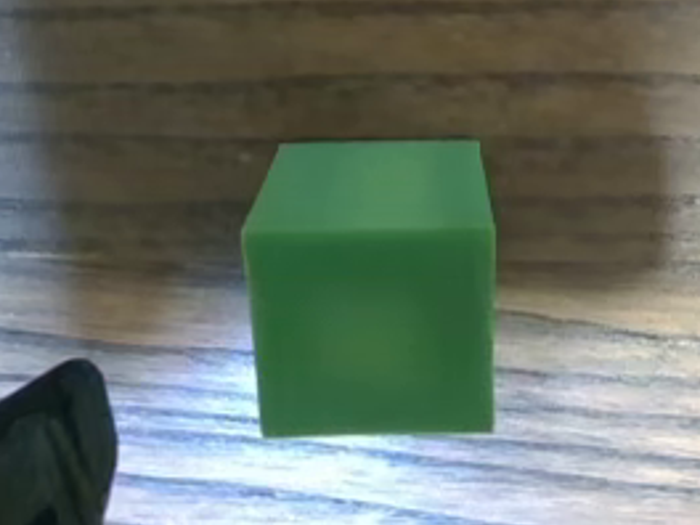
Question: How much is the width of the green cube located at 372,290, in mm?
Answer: 26 millimeters

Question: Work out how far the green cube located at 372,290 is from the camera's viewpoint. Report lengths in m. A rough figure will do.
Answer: 0.09 meters

